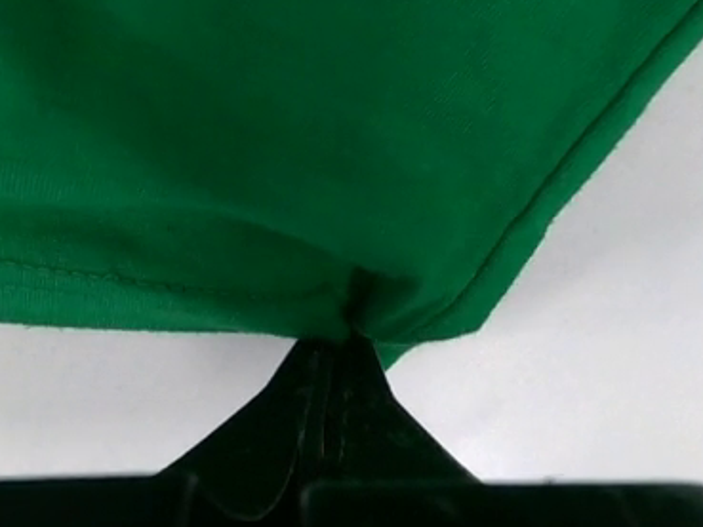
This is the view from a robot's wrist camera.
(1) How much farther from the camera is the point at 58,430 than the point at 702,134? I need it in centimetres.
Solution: 5.1
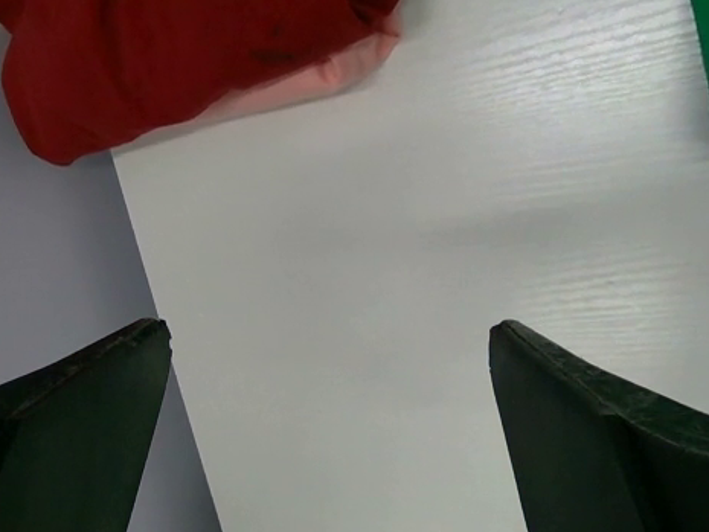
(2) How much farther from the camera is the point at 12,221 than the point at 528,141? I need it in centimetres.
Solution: 10.8
